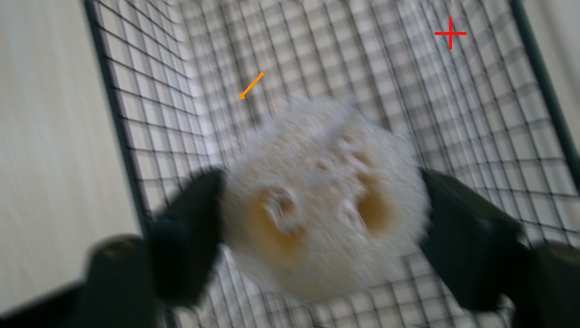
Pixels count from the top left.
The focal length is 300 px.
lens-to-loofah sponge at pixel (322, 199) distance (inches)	2.8
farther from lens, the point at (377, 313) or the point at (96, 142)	point at (96, 142)
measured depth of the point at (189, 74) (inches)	7.8
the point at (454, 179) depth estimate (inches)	3.4
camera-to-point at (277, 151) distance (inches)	2.8
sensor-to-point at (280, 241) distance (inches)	3.0
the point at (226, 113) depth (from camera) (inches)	7.6
